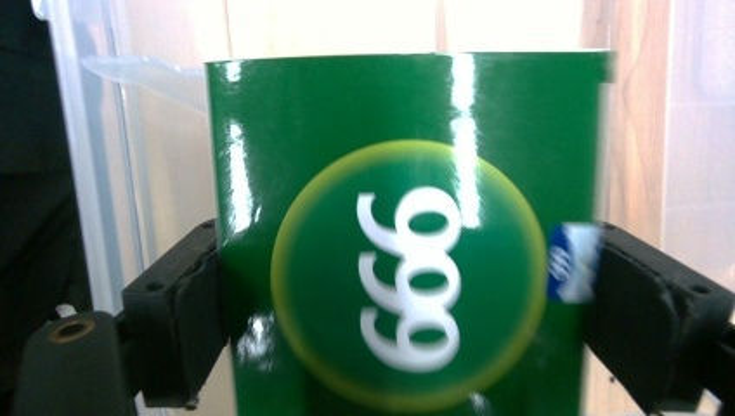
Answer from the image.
Who is nearer to the camera, the spot at (404,59) or the spot at (734,148)?
Options: the spot at (404,59) | the spot at (734,148)
the spot at (404,59)
The spot at (337,326) and the spot at (201,35): which one is nearer to the camera?
Options: the spot at (201,35) | the spot at (337,326)
the spot at (337,326)
For this image, determine the depth of the spot at (659,338).
Options: 0.6 in | 1.2 in | 5.4 in | 2.6 in
2.6 in
